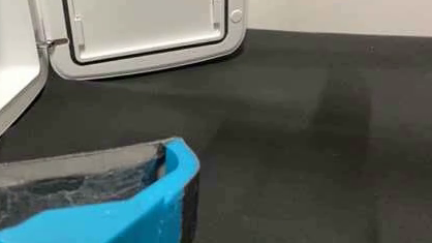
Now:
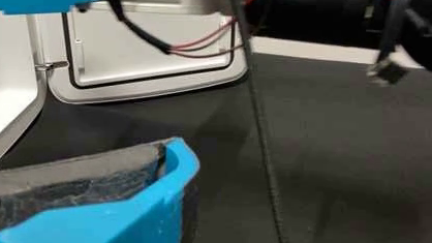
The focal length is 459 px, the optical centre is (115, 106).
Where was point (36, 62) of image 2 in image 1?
[38, 39]
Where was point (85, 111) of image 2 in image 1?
[86, 87]
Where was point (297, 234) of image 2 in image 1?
[287, 181]
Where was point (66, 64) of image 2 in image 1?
[67, 41]
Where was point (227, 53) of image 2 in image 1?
[221, 27]
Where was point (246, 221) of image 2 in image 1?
[240, 173]
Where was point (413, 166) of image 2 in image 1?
[399, 121]
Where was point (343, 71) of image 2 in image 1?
[334, 42]
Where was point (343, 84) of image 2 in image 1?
[334, 53]
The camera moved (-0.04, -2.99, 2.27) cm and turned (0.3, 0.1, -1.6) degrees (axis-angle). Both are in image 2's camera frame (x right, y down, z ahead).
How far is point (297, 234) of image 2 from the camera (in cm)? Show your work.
In image 1: (287, 181)
Lens distortion: small
Without the rotation = (287, 181) rotated by (-0.3, -0.1, 1.6) degrees = (284, 188)
Disparity in y = 188 - 234 = -46 px
Pixels from centre = 188 - 106 = 82 px
Depth = (focal length * move down - pixels from centre * move ahead) / disparity = (459 * (-2.99) - 82 * 2.27) / (-46) = (-1372.41 - 186.14) / (-46) = -1558.55 / (-46) = 33.9 cm
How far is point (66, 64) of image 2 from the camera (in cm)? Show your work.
In image 1: (67, 41)
Lens distortion: small
Without the rotation = (67, 41) rotated by (-0.3, -0.1, 1.6) degrees = (68, 42)
Disparity in y = 42 - 64 = -22 px
Pixels from centre = 42 - 106 = -64 px
Depth = (focal length * move down - pixels from centre * move ahead) / disparity = (459 * (-2.99) - (-64) * 2.27) / (-22) = (-1372.41 - (-145.28)) / (-22) = -1227.13 / (-22) = 55.8 cm
